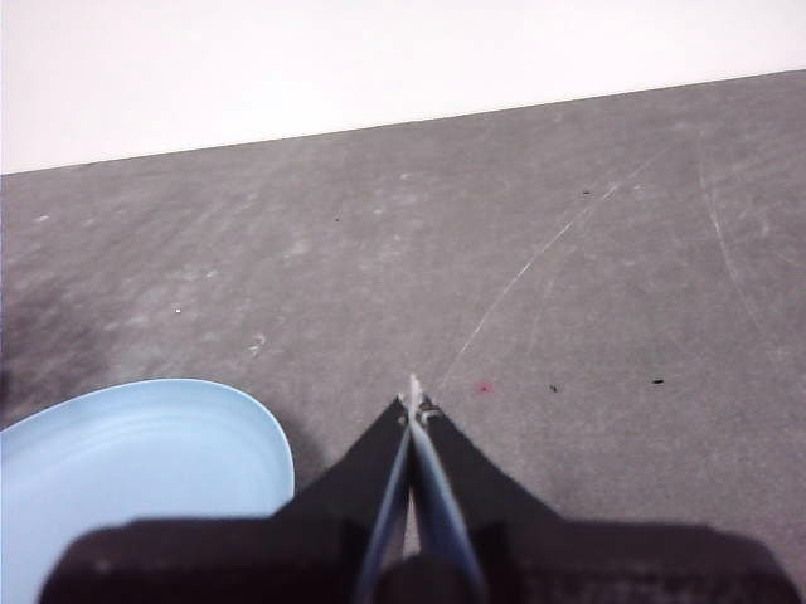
- With depth held fixed, what translation aligns the gripper with the plate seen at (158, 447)? (in cm)
- 13.6 cm to the left, 11.1 cm down
- Question for the scene: gripper goes 20 cm ahead in its facing direction — is the plate still beyond it?
- no
